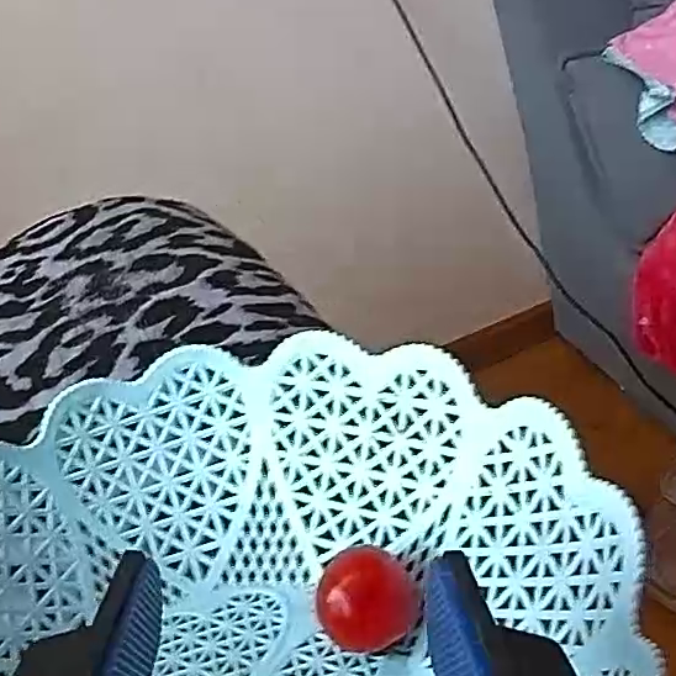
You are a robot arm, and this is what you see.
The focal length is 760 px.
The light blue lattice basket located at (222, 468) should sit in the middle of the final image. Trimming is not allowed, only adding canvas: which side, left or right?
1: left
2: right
1
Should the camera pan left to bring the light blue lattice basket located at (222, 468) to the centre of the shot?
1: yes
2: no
1
